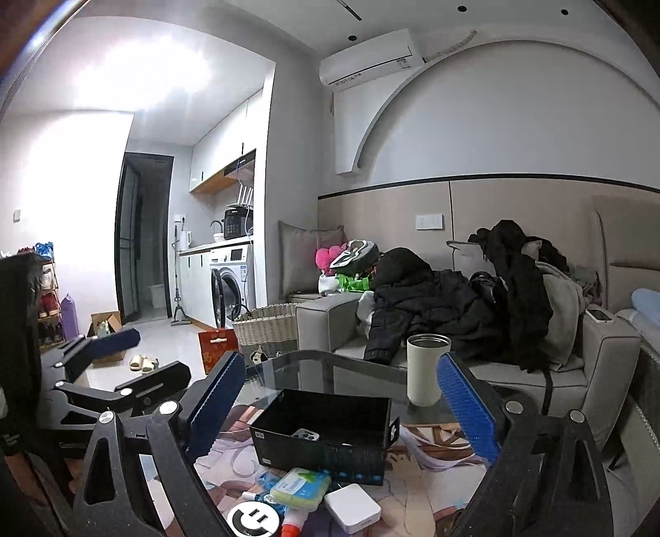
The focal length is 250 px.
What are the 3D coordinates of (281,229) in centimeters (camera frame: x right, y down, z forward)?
(-40.0, -38.0, 162.2)

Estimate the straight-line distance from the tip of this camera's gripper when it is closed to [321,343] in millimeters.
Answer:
908

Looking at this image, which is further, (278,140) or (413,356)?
(278,140)

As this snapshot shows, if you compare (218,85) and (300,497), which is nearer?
(300,497)

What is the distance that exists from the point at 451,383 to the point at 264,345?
127.4cm

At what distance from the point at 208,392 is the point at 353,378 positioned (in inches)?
22.12

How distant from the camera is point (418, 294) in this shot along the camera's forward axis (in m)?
1.10

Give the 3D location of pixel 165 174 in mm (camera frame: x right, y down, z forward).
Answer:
(-2383, -1514, 2550)

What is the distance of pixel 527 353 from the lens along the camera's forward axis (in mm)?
638

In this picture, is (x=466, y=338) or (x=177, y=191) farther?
(x=177, y=191)

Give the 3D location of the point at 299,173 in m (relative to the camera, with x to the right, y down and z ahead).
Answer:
(-0.318, -0.842, 1.746)

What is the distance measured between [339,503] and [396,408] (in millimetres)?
262

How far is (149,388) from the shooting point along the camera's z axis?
10.8cm

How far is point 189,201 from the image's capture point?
2.74 m

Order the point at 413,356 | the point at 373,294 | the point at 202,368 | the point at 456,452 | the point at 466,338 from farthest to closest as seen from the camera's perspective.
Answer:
the point at 202,368 > the point at 373,294 > the point at 466,338 > the point at 413,356 > the point at 456,452

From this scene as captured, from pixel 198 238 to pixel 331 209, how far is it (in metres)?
2.01

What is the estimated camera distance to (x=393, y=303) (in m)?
1.12

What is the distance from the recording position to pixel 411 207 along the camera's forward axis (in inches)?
59.44

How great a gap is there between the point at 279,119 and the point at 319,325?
1.52 metres

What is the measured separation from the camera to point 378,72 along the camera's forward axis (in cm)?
137.8

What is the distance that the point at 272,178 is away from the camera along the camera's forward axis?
1554 mm

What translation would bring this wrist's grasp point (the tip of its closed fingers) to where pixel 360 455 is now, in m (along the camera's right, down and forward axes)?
(0.021, 0.158, 0.115)

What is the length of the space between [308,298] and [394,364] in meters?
0.85

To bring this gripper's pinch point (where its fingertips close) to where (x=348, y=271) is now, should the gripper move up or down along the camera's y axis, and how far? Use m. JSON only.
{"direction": "up", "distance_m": 0.124}

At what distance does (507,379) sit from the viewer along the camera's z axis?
2.045 feet

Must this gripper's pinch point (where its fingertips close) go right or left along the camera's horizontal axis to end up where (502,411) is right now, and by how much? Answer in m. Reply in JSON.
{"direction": "right", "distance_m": 0.057}

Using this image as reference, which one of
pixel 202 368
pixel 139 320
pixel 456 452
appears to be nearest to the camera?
pixel 456 452
